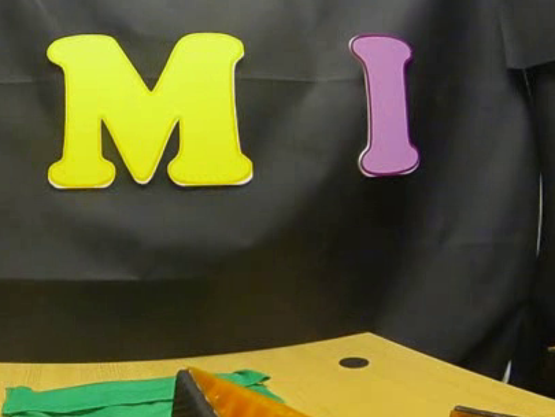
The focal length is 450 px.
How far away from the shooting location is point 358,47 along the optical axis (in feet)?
2.925

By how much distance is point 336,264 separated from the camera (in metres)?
0.911

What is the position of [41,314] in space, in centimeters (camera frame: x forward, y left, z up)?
(65.1, 38.4, -21.7)

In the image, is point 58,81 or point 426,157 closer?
point 58,81

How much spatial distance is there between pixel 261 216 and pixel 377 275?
31.0cm

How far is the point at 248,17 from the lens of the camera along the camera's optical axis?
806 millimetres

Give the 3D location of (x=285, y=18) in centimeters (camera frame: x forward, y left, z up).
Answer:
(84.5, -4.9, 43.1)

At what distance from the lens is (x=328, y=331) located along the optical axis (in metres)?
0.934

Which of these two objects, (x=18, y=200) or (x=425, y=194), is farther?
(x=425, y=194)

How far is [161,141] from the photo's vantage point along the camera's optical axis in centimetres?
73.1

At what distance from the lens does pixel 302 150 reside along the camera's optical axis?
84.7cm

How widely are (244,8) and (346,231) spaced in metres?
0.533

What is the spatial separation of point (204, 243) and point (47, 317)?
0.313 m

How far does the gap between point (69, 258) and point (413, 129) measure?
2.444 ft

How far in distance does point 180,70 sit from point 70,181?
0.301 metres

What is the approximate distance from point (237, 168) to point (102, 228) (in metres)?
0.272

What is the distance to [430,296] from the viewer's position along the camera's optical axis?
3.127 ft

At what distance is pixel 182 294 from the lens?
2.542 ft

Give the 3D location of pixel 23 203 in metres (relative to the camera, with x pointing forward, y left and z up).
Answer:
(0.636, 0.414, 0.005)

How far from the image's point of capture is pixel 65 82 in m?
0.656

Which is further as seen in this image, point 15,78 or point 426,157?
point 426,157
